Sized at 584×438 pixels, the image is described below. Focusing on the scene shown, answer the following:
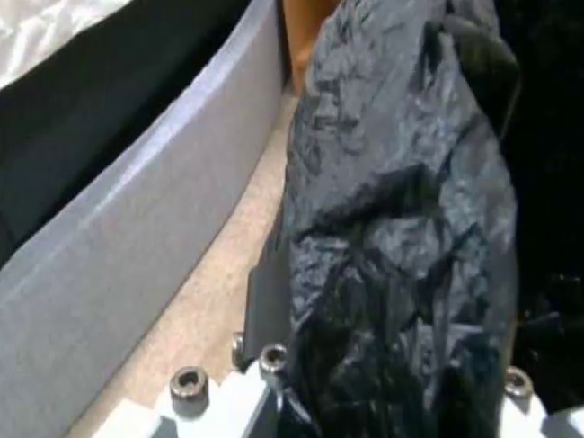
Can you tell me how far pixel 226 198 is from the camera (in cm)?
76.9

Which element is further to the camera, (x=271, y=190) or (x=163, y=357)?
(x=271, y=190)

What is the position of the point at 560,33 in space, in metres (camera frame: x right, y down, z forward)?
(0.095, -0.049, 0.160)

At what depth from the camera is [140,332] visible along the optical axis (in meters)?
0.619

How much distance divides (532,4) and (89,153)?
1.728ft

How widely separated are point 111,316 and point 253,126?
402 mm

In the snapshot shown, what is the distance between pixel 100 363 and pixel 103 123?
0.239 meters

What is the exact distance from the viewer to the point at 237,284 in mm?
677

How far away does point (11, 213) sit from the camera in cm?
47.7

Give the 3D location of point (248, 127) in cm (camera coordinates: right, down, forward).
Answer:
(-8.4, -12.9, 83.6)

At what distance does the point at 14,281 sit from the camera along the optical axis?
1.521 ft

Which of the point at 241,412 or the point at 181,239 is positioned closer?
the point at 241,412

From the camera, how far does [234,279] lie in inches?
26.87

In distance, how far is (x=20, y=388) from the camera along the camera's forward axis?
1.556 feet

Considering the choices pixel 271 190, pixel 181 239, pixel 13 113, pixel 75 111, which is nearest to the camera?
pixel 13 113

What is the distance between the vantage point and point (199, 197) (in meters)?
0.699

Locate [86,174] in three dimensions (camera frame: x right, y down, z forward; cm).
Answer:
(-26.6, -4.3, 55.7)

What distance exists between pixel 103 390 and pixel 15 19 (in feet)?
1.171

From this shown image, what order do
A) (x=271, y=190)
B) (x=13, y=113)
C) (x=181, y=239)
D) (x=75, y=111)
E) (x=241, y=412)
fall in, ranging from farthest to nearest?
(x=271, y=190), (x=181, y=239), (x=75, y=111), (x=13, y=113), (x=241, y=412)

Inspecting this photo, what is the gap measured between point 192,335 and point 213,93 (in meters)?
0.297

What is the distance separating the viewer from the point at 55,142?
0.513 meters

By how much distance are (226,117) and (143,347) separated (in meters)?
0.322
